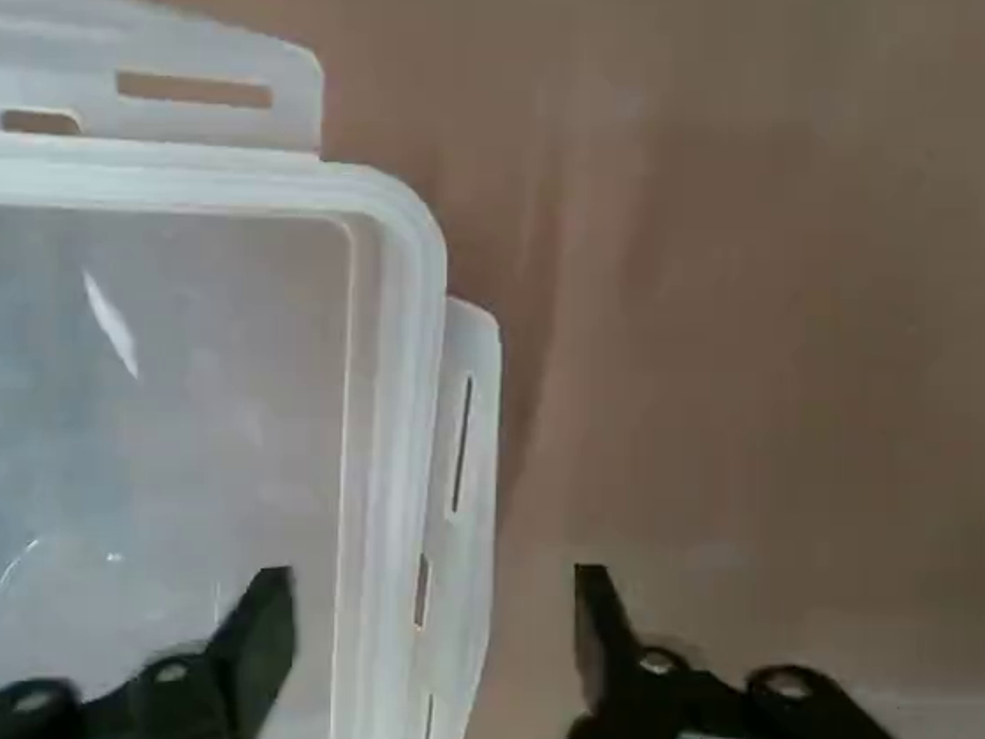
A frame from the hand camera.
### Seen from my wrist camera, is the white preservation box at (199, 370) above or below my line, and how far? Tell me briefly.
Just 1.5 inches up.

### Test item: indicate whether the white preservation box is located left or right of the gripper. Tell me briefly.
Should be left.

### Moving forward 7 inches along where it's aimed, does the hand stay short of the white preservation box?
No.

